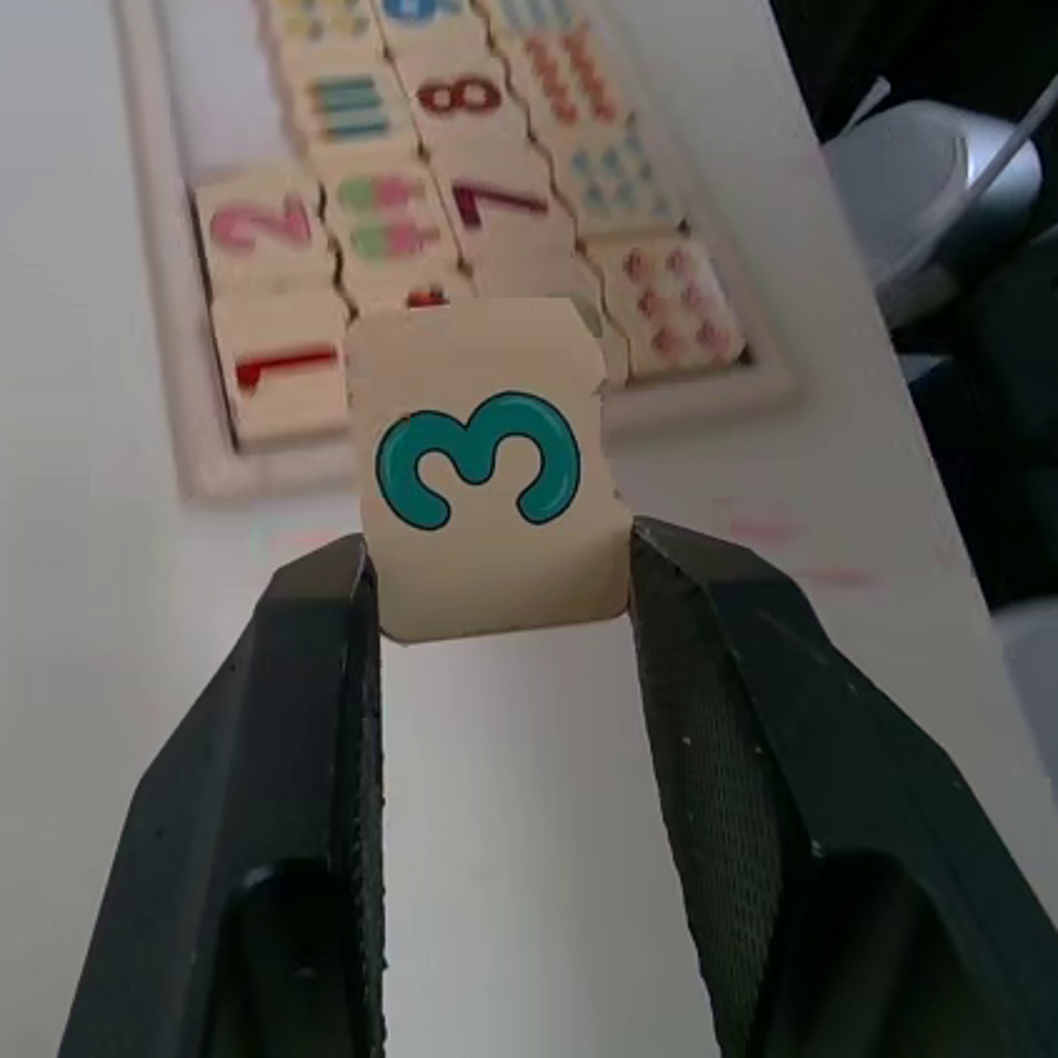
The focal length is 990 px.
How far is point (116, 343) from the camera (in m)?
0.20
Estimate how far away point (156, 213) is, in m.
0.22
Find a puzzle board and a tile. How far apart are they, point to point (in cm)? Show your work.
Puzzle board: at (473, 146), depth ≈ 23.8 cm
Tile: at (278, 343), depth ≈ 20.4 cm
Difference across the image ≈ 6.7 cm
Depth difference = 23.8 - 20.4 = 3.4 cm
Straight-line distance = sqrt(difference across the image^2 + depth difference^2) = sqrt(6.7^2 + 3.4^2) = 7.5 cm
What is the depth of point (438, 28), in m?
0.26
